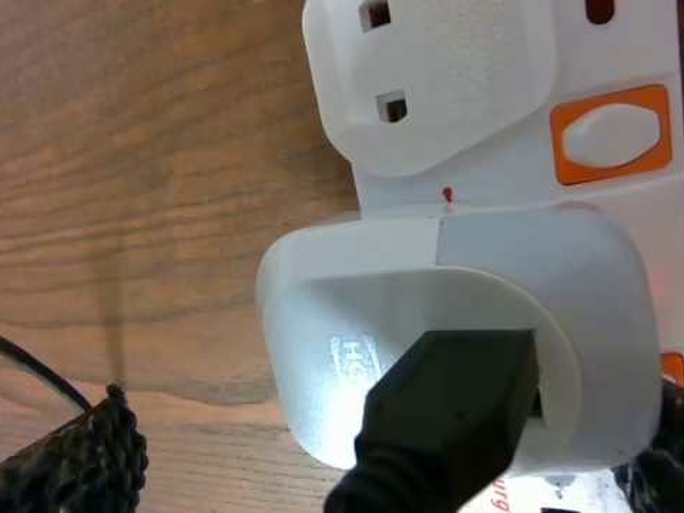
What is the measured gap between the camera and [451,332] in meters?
0.068

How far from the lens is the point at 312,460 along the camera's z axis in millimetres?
169

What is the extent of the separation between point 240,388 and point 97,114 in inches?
4.39

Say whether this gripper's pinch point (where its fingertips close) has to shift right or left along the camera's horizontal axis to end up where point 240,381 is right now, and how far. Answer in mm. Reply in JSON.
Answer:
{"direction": "left", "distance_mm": 40}

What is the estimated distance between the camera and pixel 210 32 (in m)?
0.140

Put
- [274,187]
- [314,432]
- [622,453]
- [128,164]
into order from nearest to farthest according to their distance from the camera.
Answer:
[622,453] → [314,432] → [274,187] → [128,164]

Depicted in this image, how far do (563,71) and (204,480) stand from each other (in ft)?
0.649

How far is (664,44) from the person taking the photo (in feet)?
0.261

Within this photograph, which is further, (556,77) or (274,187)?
(274,187)

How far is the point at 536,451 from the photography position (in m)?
0.070

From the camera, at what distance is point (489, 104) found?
0.087 m

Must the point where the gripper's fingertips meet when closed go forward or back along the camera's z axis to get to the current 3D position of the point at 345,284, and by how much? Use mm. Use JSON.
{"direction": "back", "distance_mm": 20}

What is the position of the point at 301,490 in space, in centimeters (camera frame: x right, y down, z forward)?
(-1.5, 8.9, 17.6)

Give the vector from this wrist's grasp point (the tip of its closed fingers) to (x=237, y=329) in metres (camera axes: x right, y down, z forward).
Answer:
(-0.039, -0.008, 0.072)

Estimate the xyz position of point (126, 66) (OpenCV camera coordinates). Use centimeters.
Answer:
(-7.2, -6.4, 15.5)

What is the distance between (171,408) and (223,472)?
3.4 cm

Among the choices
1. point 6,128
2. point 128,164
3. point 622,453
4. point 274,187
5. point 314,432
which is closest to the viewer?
point 622,453

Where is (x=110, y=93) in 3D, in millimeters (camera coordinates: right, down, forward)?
(-80, -57, 161)

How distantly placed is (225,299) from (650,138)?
13.3cm

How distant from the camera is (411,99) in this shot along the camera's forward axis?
92 millimetres

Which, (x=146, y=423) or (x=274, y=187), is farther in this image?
(x=146, y=423)

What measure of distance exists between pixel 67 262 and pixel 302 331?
0.154 m

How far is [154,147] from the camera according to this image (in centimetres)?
16.0

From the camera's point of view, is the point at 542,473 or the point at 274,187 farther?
the point at 274,187

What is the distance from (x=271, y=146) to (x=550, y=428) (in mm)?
108

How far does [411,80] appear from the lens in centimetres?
9.1

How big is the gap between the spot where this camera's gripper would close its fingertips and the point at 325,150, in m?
0.077
